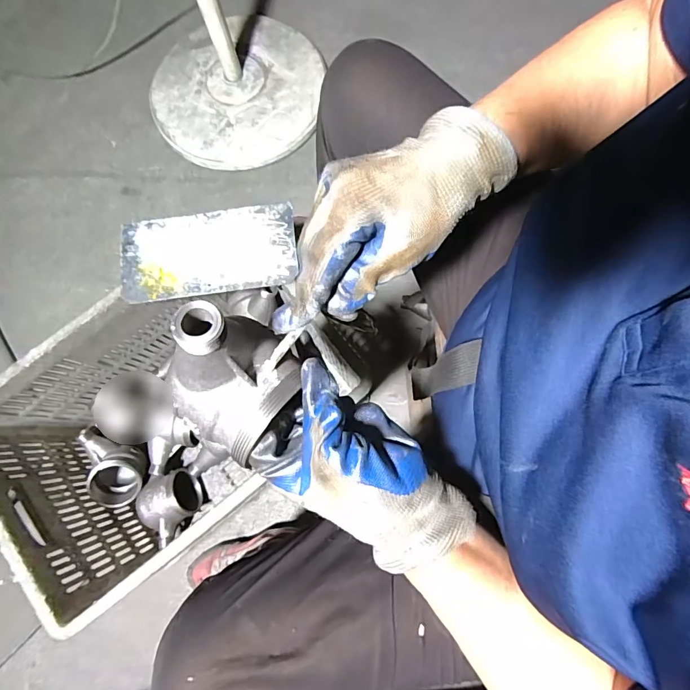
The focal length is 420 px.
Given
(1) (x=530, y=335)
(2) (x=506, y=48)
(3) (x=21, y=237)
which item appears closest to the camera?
(1) (x=530, y=335)

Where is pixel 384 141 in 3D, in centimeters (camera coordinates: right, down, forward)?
(4.0, -20.6, 42.5)

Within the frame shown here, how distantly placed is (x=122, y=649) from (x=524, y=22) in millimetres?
1587

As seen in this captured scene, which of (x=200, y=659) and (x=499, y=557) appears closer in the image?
(x=499, y=557)

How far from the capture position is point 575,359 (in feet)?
0.703

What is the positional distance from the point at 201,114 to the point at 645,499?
39.18 inches

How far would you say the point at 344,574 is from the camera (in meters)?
0.340

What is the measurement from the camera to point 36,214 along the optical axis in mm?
866

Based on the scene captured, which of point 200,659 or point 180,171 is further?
point 180,171

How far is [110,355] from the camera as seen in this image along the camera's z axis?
2.126ft

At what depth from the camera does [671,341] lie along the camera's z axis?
16.9cm

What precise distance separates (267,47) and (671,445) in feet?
3.521

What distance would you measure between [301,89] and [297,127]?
8.4 cm

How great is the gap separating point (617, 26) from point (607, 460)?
0.897 feet

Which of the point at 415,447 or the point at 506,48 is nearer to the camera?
the point at 415,447

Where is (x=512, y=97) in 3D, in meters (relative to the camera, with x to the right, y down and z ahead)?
(0.099, -0.147, 0.250)

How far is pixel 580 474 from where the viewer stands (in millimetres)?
188

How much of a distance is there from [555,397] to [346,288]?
0.130m

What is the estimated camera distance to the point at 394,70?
0.404 meters

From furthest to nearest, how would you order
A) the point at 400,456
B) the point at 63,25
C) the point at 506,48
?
the point at 506,48
the point at 63,25
the point at 400,456

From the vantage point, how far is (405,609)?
1.065 feet

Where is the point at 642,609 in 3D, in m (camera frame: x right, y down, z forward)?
(0.120, 0.107, 0.170)

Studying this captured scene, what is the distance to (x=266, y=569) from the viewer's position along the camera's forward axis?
350 millimetres
